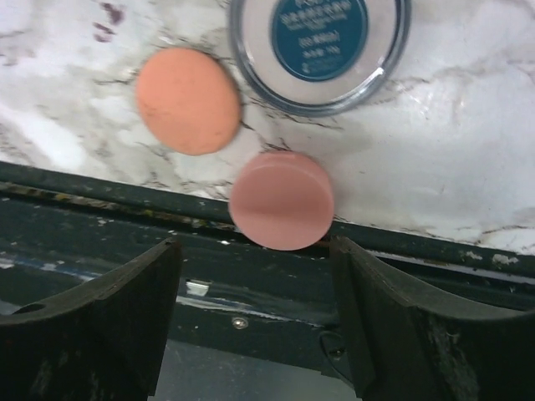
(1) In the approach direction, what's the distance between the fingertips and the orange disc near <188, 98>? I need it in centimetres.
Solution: 5.9 centimetres.
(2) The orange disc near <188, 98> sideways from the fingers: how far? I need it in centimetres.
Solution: 3.3 centimetres left.
